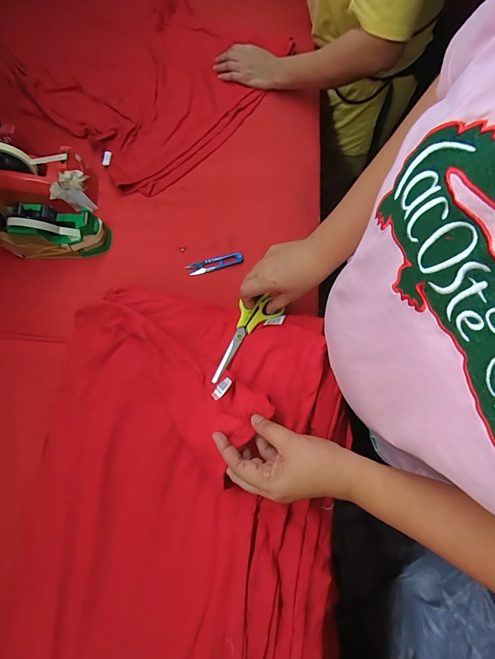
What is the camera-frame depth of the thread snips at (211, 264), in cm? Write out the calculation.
Opposite edges: (187, 270), (243, 256)
Physical size parallel to the image plane: about 10.6 cm
Apparent size = sqrt((243 - 187)^2 + (270 - 256)^2) = 58 px
Focal length: about 320 px
Depth = focal length * physical size / apparent size = 320 * 10.6 / 58 = 58.5 cm
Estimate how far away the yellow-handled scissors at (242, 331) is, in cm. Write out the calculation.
Opposite edges: (284, 309), (211, 382)
Physical size parallel to the image plane: about 16.5 cm
Apparent size = sqrt((284 - 211)^2 + (382 - 309)^2) = 103 px
Depth = focal length * physical size / apparent size = 320 * 16.5 / 103 = 51.3 cm
